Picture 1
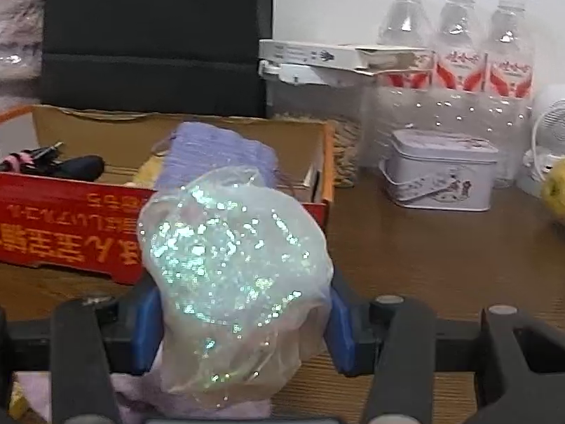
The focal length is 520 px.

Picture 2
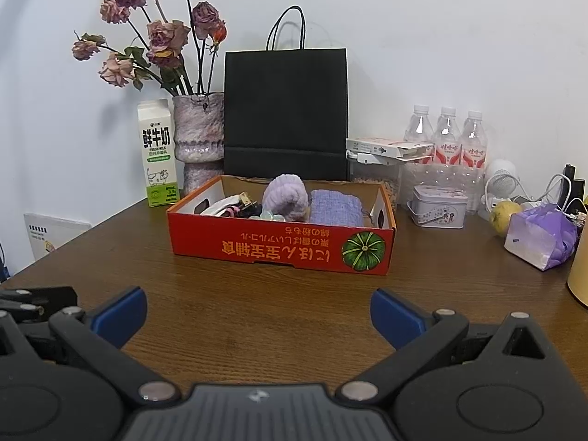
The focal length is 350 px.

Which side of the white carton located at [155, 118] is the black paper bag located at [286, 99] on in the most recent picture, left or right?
right

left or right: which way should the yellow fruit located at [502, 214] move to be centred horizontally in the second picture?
left

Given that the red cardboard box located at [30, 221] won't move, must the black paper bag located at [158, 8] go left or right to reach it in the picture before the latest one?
left

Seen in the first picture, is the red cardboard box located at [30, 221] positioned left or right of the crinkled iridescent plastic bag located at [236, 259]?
left

